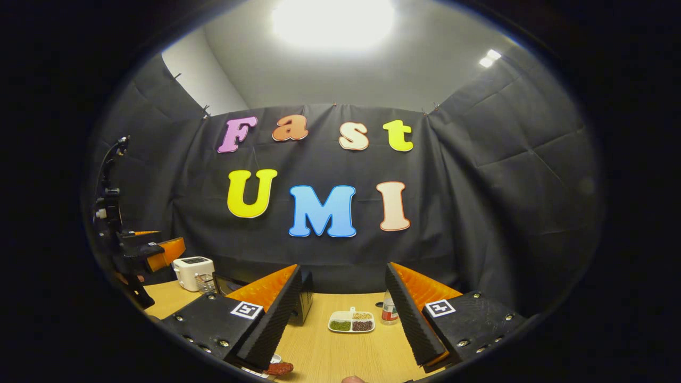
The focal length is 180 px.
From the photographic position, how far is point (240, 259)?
76.9cm

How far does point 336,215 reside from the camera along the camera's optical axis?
0.833m

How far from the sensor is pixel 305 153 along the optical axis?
942 mm

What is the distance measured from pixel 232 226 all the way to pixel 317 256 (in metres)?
0.526

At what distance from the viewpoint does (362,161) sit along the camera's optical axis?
0.930 meters

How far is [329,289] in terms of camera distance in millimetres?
724

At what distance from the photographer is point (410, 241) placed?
79.0 centimetres

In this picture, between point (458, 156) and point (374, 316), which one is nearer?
point (374, 316)

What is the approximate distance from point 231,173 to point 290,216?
0.511 m

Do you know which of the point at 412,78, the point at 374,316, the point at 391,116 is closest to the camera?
the point at 374,316

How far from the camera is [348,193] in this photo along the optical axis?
86.8 cm

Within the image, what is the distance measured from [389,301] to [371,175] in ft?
2.265

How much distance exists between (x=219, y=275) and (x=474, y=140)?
134.6cm

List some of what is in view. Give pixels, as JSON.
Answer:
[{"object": "reddish sausage", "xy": [279, 368]}]

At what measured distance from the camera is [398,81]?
1.729 metres

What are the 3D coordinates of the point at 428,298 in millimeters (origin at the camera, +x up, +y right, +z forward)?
(-75, 55, 81)

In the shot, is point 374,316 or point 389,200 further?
point 389,200

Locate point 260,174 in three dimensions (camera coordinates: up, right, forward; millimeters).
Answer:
(132, -469, 899)
